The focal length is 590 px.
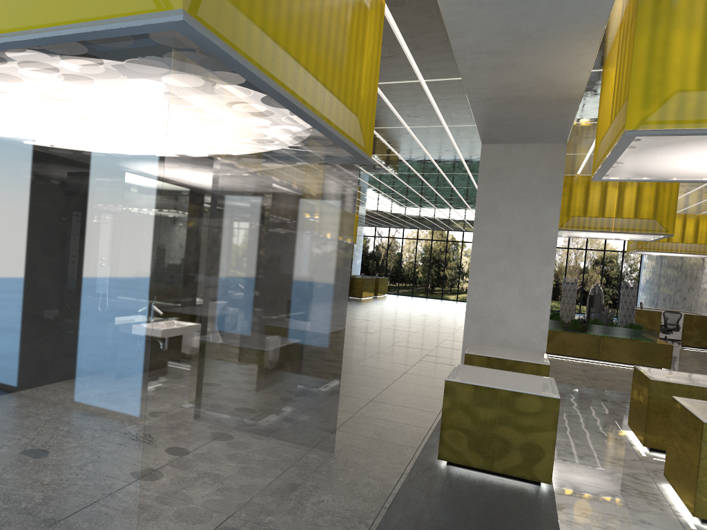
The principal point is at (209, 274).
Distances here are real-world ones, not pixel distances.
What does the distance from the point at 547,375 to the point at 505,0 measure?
6241mm

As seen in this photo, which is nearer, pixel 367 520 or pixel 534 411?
pixel 367 520

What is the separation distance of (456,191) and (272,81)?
74.7ft

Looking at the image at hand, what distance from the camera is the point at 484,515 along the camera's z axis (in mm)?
6217

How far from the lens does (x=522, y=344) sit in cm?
1253

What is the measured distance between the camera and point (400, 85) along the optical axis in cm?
1097

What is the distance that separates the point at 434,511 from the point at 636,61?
17.0 feet

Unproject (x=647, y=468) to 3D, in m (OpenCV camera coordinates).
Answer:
(6.12, 2.74, 8.27)

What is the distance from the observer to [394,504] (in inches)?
249

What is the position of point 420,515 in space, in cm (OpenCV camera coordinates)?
(217, 250, 610)

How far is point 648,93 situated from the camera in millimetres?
6108

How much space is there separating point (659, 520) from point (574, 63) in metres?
5.57

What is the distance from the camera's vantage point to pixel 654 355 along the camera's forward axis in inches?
713

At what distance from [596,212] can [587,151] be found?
4316 mm

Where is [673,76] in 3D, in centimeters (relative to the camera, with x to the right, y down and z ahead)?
(473, -201, 601)

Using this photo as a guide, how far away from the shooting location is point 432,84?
10.7m

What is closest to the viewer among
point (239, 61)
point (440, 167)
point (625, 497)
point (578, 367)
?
point (239, 61)

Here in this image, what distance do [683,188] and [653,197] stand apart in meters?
2.97

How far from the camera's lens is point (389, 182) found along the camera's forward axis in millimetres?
23845

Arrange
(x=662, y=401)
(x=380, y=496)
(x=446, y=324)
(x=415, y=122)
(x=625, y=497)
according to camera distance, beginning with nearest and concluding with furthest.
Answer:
(x=380, y=496) < (x=625, y=497) < (x=662, y=401) < (x=415, y=122) < (x=446, y=324)

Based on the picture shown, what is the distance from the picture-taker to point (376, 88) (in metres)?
7.65

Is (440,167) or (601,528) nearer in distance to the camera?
(601,528)

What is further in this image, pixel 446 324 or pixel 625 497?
pixel 446 324
